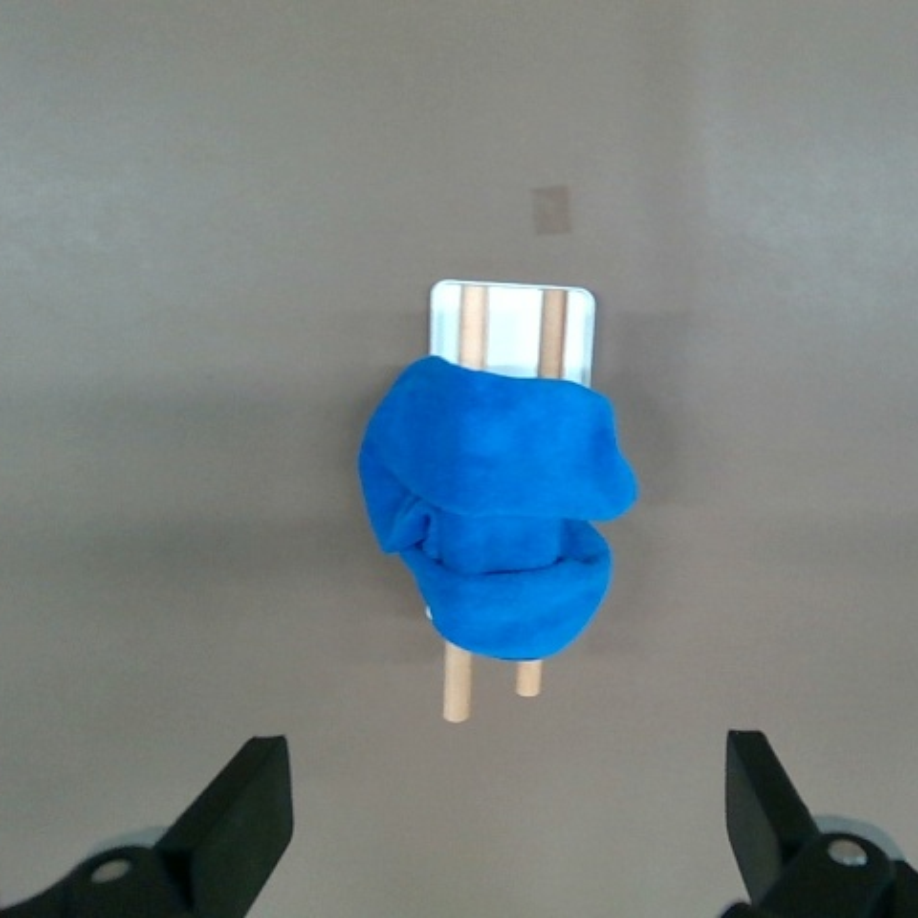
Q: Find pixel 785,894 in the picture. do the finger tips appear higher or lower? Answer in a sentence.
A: The finger tips are higher in the picture.
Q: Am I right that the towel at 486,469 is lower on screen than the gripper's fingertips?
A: No.
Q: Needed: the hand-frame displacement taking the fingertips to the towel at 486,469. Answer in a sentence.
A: The towel at 486,469 is 0.026 metres to the left, 0.042 metres up and 0.214 metres forward.
